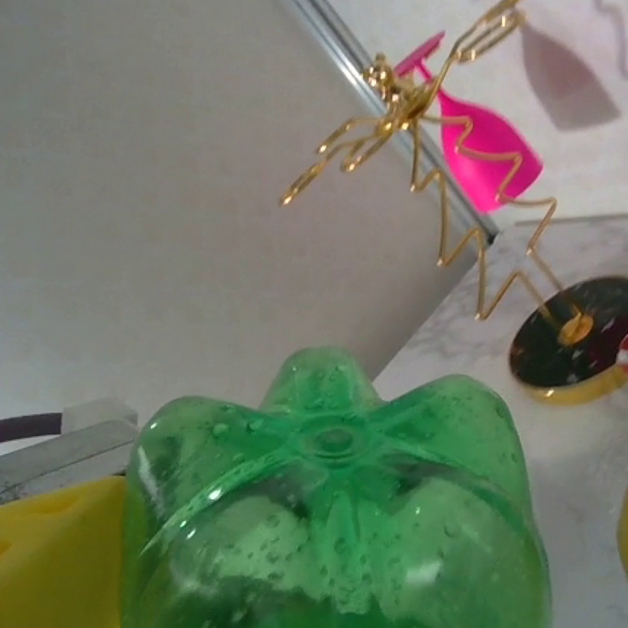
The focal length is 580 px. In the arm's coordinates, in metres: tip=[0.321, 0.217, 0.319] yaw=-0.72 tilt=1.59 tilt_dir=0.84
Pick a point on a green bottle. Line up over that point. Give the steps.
Green bottle: pixel (335, 510)
Spot straight below the gripper: (382, 509)
Gap right in the picture ≈ 0.006 m (measured in the arm's xy plane; from this camera angle, the point appears left of the landing spot)
Gap up in the picture ≈ -0.017 m
Picture right, in the arm's axes = (cos(yaw), sin(yaw)) = (cos(-0.72), sin(-0.72)) = (0.752, -0.659)
Picture up, in the arm's axes = (-sin(yaw), cos(yaw)) = (0.659, 0.752)
Move = gap right · picture right + gap up · picture up = 0.006 · (0.752, -0.659) + (-0.017) · (0.659, 0.752) = (-0.007, -0.017) m
New position = tip + move = (0.321, 0.217) + (-0.007, -0.017) = (0.314, 0.200) m
Distance to move = √((-0.007)² + (-0.017)²) = 0.018 m
Lined up to begin with (within 0.02 m)? 0.018 < 0.02, so yes
